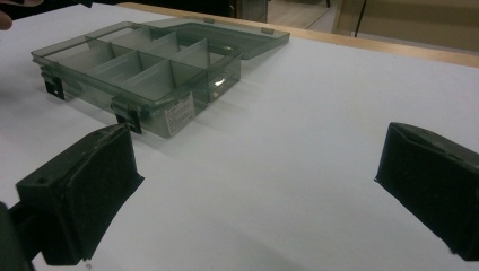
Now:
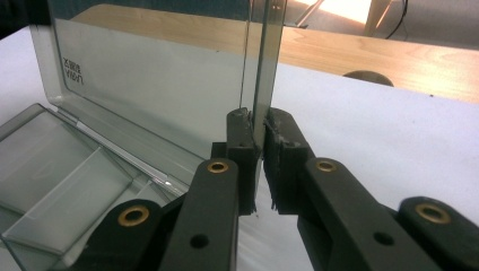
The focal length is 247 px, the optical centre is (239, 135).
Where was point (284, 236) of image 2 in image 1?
[262, 79]
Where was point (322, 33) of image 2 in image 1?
[286, 27]
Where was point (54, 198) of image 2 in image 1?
[154, 46]
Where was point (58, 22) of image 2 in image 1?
out of view
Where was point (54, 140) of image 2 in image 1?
[141, 35]
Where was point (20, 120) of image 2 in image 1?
[115, 28]
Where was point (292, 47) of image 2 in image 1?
hidden
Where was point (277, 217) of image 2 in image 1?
[259, 74]
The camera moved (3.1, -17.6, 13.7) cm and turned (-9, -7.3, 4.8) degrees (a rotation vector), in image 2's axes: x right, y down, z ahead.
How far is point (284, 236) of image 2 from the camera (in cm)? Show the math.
Same point in image 1: (262, 79)
Lens distortion: small
Corrected for the turn = (262, 79) rotated by (9, 7.3, -4.8) degrees = (289, 31)
Shift in y = 31 − 236 = -205 px
Pixels from centre = 31 − 135 = -104 px
Depth = (focal length × move down − pixels from centre × move ahead) ÷ shift = (247 × (-17.6) − (-104) × 13.7) ÷ (-205) = (-4347.2 − (-1424.8)) ÷ (-205) = -2922.4 ÷ (-205) = 14.3 cm
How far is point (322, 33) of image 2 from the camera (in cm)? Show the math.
Same point in image 1: (286, 27)
Lens distortion: small
Corrected for the turn = (286, 27) rotated by (9, 7.3, -4.8) degrees = (313, -33)
Shift in y = -33 − 33 = -66 px
Pixels from centre = -33 − 135 = -168 px
Depth = (focal length × move down − pixels from centre × move ahead) ÷ shift = (247 × (-17.6) − (-168) × 13.7) ÷ (-66) = (-4347.2 − (-2301.6)) ÷ (-66) = -2045.6 ÷ (-66) = 31.0 cm
